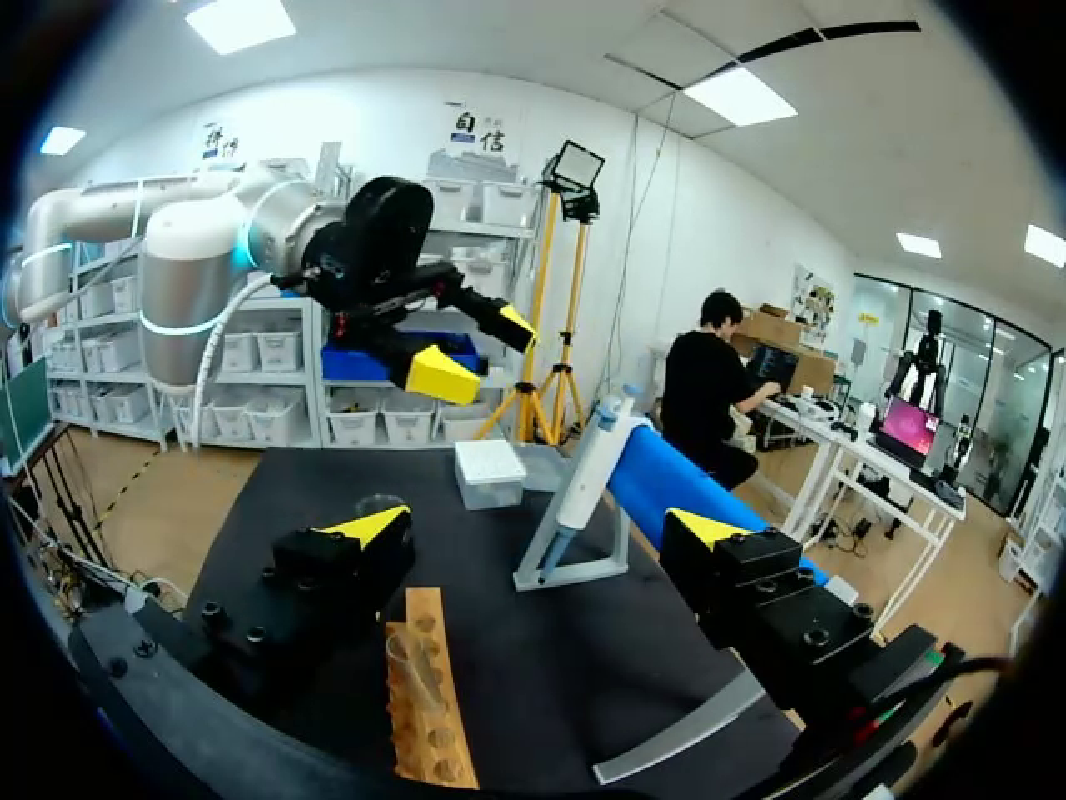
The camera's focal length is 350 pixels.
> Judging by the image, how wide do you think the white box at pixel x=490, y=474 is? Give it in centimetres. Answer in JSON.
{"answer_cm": 11.4}
